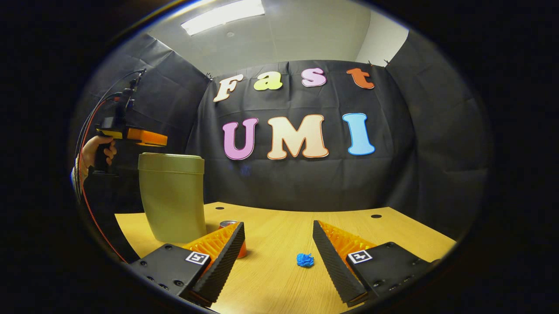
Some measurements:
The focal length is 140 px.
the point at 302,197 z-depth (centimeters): 75.2
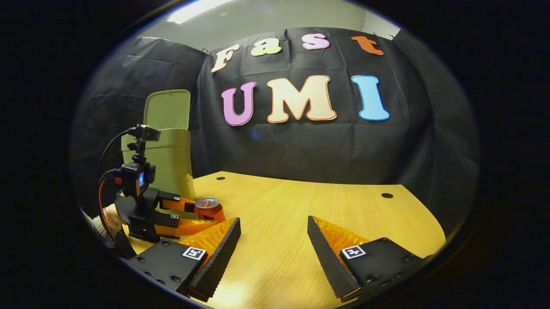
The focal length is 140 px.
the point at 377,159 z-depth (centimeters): 51.3
